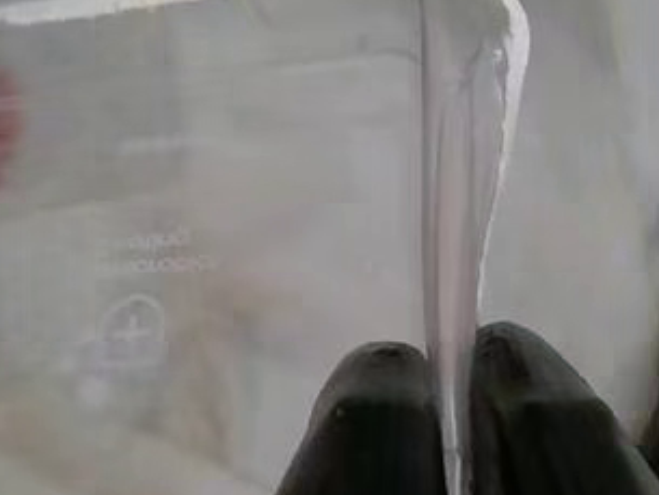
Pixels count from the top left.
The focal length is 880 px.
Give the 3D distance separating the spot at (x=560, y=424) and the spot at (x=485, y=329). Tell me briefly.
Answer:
It's about 1.0 in.
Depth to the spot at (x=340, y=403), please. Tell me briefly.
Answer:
About 3.0 in from the camera.
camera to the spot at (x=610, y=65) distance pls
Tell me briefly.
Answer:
It's roughly 24.9 in from the lens.
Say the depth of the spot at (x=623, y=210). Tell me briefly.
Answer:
Depth: 24.4 in.
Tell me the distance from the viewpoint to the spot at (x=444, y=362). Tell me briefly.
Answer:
I'd estimate 3.7 in.
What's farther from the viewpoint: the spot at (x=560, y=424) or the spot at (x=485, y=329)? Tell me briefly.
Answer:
The spot at (x=485, y=329) is more distant.
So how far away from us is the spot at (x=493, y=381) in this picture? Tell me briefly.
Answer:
3.2 in, roughly.
